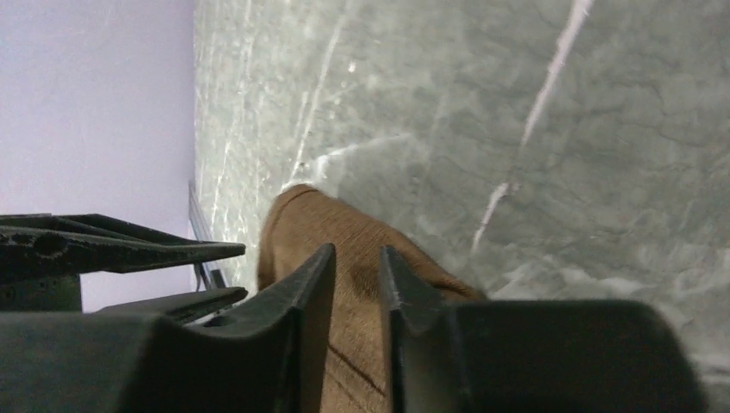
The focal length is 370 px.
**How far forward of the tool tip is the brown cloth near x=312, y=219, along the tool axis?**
32mm more.

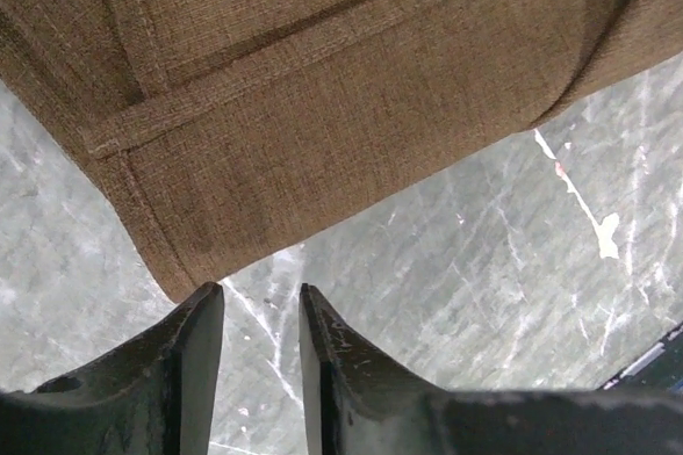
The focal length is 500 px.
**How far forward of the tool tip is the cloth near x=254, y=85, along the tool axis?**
55mm more.

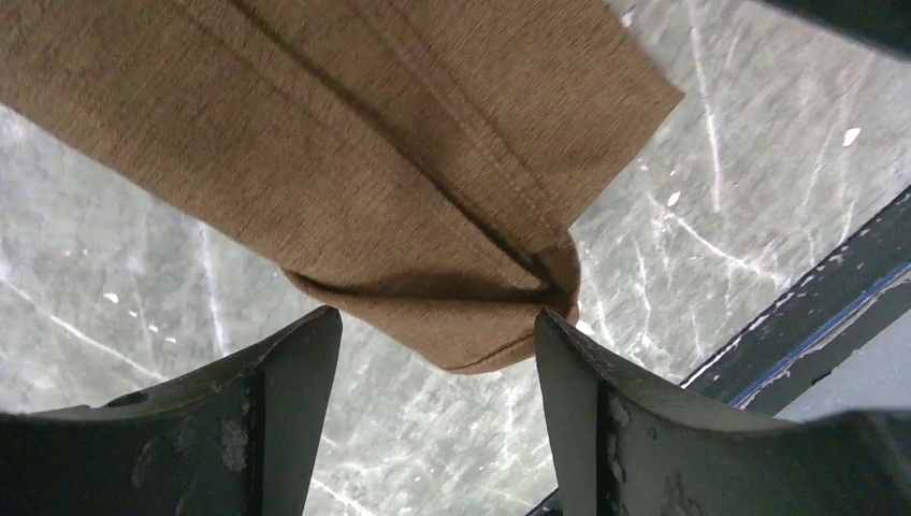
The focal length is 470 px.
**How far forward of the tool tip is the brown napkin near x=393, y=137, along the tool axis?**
69mm more.

